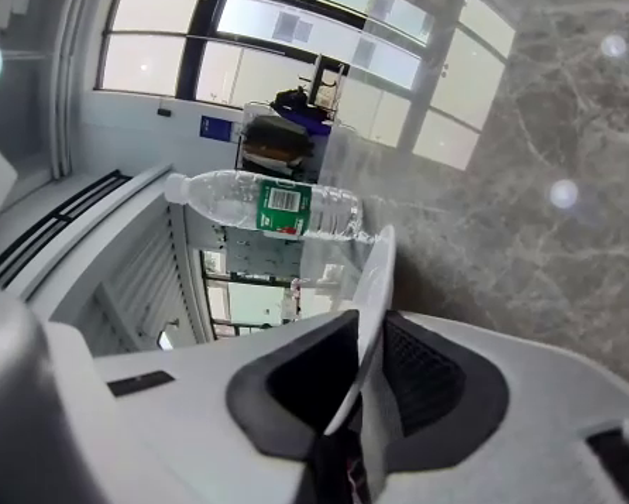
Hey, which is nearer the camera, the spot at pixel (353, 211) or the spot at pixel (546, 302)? The spot at pixel (546, 302).
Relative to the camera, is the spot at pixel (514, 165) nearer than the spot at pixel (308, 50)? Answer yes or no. Yes.
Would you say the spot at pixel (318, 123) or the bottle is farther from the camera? The spot at pixel (318, 123).
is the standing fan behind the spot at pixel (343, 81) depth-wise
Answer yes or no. No standing fan in this image.
